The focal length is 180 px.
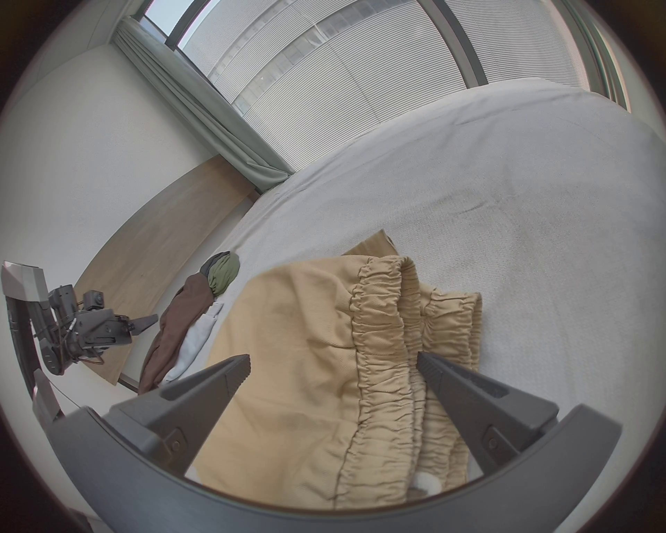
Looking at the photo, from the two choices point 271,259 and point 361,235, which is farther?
point 271,259

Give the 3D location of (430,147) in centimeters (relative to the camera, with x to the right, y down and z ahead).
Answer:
(17.6, -21.2, 25.8)

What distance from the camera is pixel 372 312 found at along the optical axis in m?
0.09

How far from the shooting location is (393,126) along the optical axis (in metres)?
0.57

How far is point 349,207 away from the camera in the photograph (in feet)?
0.90

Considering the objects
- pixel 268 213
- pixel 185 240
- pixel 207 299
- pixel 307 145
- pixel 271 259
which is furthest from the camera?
pixel 307 145

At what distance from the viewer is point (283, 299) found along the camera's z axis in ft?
0.53

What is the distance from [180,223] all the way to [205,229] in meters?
0.15

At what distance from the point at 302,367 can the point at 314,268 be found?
0.08 meters

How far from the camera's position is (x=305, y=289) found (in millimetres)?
134

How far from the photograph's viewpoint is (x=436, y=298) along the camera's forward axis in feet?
0.32

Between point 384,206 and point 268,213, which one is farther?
point 268,213

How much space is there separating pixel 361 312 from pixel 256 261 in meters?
0.34

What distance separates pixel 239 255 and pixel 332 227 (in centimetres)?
37.2

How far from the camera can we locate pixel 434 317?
0.303 ft

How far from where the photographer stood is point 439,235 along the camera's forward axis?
5.45 inches

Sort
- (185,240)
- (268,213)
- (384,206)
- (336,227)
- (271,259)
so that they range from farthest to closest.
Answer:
1. (185,240)
2. (268,213)
3. (271,259)
4. (336,227)
5. (384,206)

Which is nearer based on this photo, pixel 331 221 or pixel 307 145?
pixel 331 221

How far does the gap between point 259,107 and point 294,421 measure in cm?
148.1

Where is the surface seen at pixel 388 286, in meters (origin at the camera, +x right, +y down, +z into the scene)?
(0.030, 0.010, 0.093)

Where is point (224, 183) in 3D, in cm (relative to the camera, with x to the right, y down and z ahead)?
(-74.4, -58.4, 107.0)

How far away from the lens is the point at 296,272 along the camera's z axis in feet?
0.50

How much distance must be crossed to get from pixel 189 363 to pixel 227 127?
1324 mm
